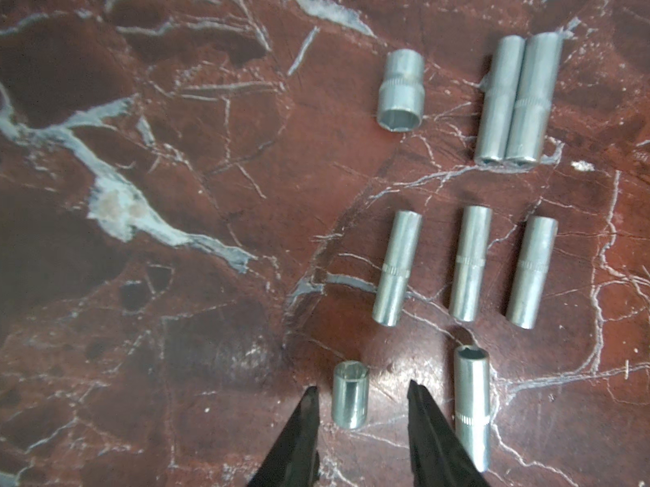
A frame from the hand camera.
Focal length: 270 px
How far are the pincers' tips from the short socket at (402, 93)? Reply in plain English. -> Around 103 millimeters, I'd say.
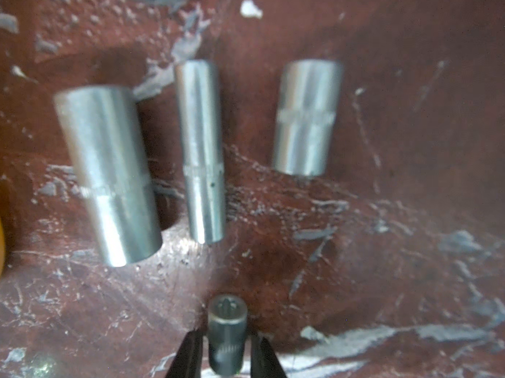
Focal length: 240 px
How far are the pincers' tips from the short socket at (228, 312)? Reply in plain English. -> Around 18 millimeters, I'd say.
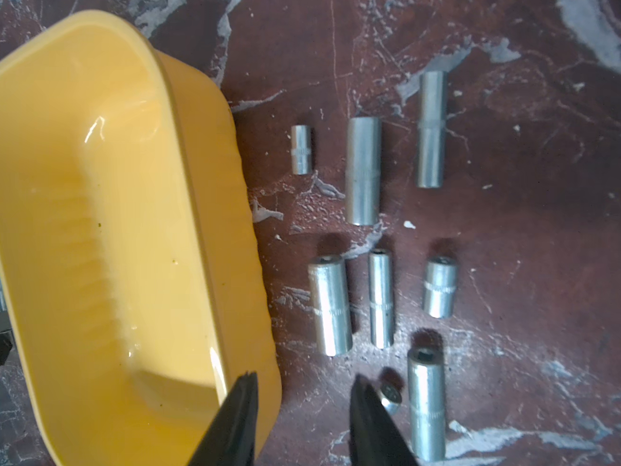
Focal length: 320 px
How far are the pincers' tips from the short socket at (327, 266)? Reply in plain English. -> Around 74 millimeters, I'd say.
